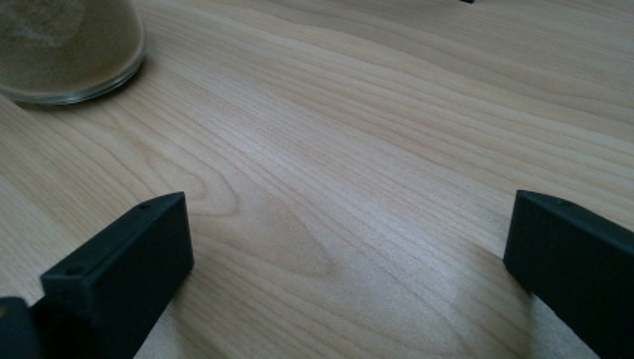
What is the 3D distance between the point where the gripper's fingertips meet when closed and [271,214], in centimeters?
3.7

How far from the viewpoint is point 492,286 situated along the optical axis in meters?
0.111

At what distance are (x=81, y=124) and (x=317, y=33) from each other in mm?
153

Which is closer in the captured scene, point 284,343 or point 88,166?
point 284,343

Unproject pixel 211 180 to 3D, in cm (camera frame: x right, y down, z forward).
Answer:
(-4.7, 0.0, 14.6)

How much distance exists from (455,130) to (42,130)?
0.211m

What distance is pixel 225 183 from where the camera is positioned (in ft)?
0.476

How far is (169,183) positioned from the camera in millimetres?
146

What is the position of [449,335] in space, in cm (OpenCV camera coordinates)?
(4.4, 5.2, 10.7)

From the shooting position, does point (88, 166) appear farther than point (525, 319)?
Yes

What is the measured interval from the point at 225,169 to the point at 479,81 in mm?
154

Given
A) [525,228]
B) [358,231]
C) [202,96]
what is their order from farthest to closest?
[202,96] > [358,231] > [525,228]

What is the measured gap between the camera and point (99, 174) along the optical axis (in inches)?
5.85

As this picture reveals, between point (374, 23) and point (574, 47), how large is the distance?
0.134m

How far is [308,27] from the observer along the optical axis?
227 millimetres

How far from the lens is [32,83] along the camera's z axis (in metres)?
0.162

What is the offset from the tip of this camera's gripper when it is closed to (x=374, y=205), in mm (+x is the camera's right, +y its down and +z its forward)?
(16, 5, 26)

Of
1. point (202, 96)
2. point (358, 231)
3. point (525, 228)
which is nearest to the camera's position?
point (525, 228)

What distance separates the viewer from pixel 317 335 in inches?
4.20

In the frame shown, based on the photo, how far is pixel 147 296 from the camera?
0.070 metres

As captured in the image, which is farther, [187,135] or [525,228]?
[187,135]

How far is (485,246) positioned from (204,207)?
0.115 metres

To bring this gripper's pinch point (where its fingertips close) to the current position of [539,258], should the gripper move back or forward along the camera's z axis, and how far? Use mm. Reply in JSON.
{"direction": "back", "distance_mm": 30}

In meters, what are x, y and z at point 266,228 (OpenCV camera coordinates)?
(-0.020, 0.020, 0.131)

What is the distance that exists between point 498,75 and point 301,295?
174 millimetres

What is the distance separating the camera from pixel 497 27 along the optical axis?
0.230 m

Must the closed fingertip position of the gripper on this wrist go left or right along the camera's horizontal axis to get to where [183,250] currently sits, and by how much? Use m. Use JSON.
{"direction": "left", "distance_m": 0.044}
